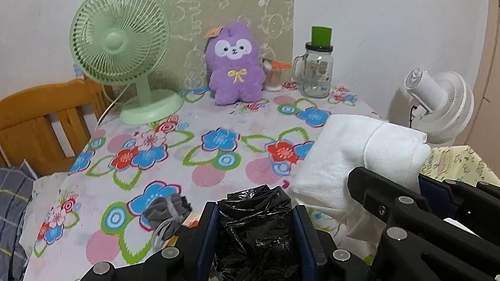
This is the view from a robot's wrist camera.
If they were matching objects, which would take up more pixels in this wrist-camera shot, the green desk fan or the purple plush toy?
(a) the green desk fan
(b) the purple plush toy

(a)

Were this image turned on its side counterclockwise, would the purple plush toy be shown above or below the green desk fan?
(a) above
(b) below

(a)

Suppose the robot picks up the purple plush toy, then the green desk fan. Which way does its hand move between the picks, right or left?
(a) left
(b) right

(a)

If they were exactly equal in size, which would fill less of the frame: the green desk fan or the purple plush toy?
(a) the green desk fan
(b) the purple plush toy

(b)

